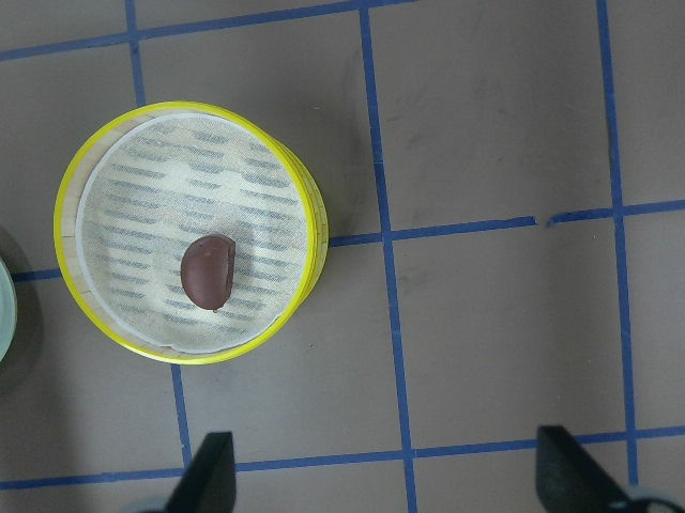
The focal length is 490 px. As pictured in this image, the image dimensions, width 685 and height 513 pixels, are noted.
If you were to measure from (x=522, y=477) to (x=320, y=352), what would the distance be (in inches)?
10.21

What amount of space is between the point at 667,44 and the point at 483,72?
0.605 feet

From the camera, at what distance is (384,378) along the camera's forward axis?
1.756 ft

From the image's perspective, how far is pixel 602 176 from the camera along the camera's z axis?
50.6 centimetres

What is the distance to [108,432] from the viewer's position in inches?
21.88

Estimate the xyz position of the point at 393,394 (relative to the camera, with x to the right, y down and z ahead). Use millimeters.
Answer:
(48, 154, 536)

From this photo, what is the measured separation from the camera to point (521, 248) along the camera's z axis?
516mm

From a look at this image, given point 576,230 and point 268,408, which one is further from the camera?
point 268,408

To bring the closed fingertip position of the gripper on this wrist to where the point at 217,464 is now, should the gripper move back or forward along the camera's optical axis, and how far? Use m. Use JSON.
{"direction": "back", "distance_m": 0.033}

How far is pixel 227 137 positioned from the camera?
1.416 ft

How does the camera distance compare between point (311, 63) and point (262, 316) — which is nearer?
point (262, 316)

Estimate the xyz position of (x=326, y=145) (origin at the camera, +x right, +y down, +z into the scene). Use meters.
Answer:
(-0.023, -0.112, 0.516)

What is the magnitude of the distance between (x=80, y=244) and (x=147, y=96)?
180mm

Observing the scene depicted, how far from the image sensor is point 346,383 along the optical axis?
538mm

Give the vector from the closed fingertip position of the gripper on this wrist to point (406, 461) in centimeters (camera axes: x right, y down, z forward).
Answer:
(5.2, 16.8, 38.2)

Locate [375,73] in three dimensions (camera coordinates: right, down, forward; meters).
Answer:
(0.027, -0.185, 0.508)

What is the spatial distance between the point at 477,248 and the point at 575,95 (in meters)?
0.182

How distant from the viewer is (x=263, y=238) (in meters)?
0.441

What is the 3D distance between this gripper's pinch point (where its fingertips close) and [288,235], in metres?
0.296

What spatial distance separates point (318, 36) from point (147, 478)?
520mm

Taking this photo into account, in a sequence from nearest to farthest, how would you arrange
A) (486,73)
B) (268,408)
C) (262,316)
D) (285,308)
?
(285,308) → (262,316) → (486,73) → (268,408)

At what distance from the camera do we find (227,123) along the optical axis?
0.428 m

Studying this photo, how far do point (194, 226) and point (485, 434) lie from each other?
373mm

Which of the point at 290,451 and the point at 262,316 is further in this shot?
the point at 290,451

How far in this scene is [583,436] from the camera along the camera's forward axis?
1.739 feet

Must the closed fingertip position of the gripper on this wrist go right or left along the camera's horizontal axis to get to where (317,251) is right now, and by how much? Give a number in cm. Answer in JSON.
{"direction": "left", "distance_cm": 3.7}

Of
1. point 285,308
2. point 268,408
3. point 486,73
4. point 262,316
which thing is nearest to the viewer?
point 285,308
